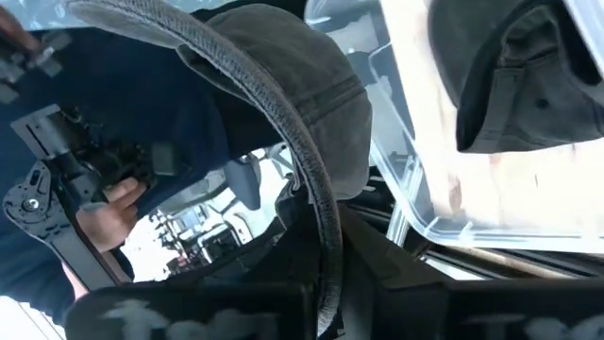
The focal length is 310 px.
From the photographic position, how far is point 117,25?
91 mm

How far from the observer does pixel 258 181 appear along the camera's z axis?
2.38 metres

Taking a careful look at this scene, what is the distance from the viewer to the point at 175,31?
0.242 feet

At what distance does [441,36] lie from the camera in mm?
327

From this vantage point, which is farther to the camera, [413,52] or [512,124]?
[413,52]

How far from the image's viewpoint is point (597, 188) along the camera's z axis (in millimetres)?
299

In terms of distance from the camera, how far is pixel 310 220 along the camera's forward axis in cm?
8.8

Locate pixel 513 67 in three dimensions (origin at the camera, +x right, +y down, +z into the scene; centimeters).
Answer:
(19.8, -9.4, 28.2)

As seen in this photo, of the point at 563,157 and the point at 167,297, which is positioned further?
the point at 563,157

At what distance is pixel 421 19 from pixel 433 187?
0.778 ft

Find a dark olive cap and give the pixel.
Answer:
(293, 104)

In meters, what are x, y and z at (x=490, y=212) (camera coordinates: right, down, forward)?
(0.253, 0.059, 0.407)

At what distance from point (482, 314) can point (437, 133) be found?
41.9 cm

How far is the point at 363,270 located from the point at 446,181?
0.42 m

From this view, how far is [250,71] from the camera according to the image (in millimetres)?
73

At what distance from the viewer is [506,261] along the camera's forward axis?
400mm

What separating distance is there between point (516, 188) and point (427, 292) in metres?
0.40

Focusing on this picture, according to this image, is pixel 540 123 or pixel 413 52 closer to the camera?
pixel 540 123
